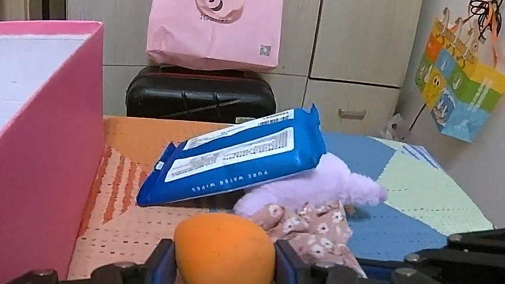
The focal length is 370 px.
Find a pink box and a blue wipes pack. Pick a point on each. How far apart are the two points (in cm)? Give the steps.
Pink box: pixel (35, 227), depth ≈ 14.1 cm
Blue wipes pack: pixel (243, 156), depth ≈ 24.4 cm
Offset across the image ≈ 9.7 cm
Depth offset = 24.4 - 14.1 = 10.3 cm
Distance = sqrt(offset across the image^2 + depth offset^2) = sqrt(9.7^2 + 10.3^2) = 14.1 cm
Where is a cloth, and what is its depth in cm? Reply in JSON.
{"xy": [317, 232], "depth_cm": 18.2}
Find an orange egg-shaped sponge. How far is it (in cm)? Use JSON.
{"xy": [223, 252], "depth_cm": 14.0}
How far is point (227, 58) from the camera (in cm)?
85.6
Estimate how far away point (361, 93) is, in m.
1.129
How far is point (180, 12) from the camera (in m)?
0.834
